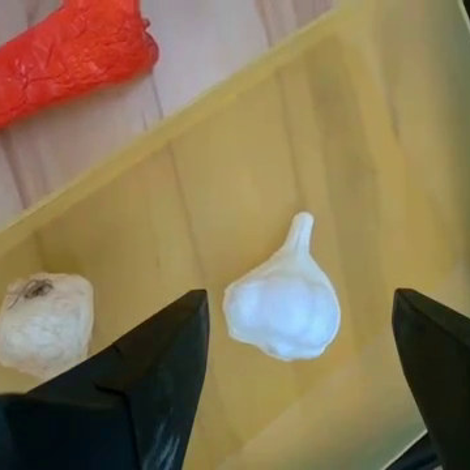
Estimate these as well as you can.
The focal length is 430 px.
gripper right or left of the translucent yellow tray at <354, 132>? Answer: left
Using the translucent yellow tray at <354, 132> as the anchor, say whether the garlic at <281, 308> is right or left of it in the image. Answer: left
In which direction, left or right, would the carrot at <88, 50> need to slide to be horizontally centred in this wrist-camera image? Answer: right
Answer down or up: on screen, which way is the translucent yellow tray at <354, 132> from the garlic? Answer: up
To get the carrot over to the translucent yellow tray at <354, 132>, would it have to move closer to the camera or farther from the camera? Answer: farther
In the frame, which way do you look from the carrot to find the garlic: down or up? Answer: down
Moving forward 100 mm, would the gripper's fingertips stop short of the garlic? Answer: no
